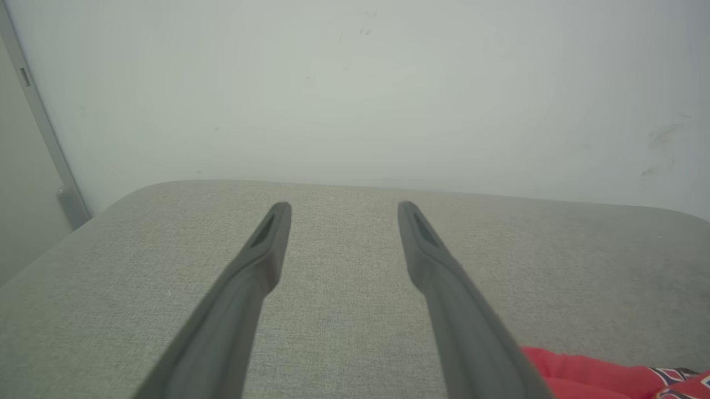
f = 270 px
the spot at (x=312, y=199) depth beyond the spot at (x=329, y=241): 10 cm
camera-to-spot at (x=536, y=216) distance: 42 cm
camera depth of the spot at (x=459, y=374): 6 cm
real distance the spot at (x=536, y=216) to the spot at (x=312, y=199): 35 cm
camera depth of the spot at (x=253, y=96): 58 cm
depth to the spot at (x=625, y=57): 53 cm
